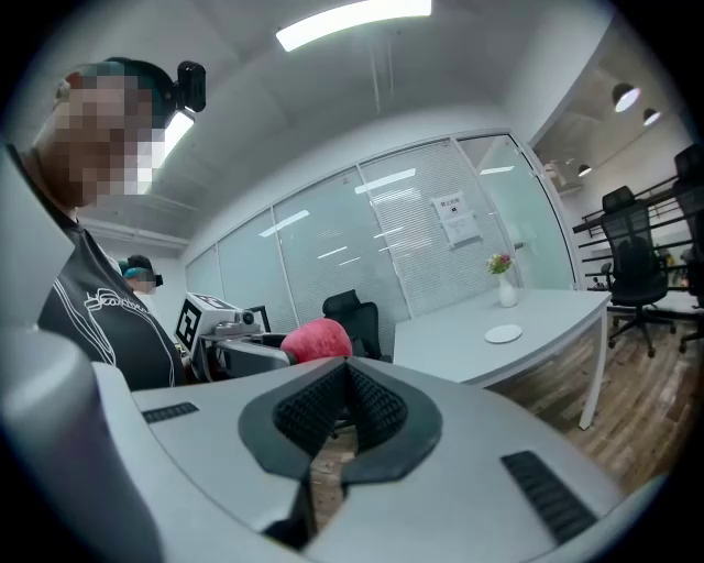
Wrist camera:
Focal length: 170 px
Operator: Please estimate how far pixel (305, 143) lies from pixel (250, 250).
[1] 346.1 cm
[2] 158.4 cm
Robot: [2]
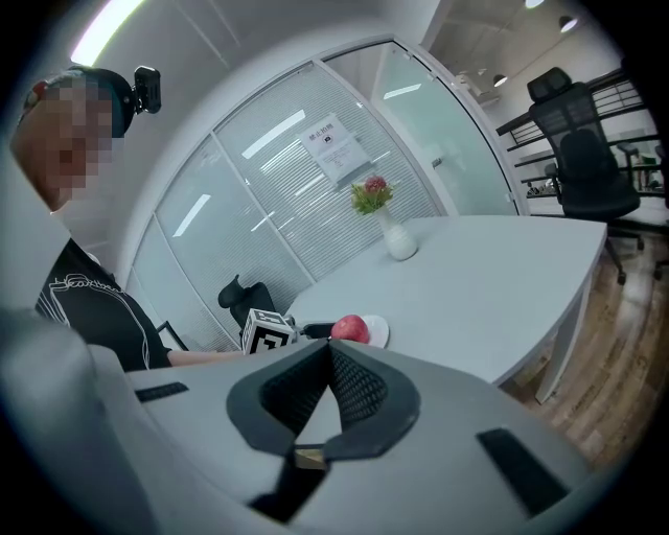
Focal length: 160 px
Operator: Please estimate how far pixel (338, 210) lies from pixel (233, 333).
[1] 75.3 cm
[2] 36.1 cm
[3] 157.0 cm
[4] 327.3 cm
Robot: [3]
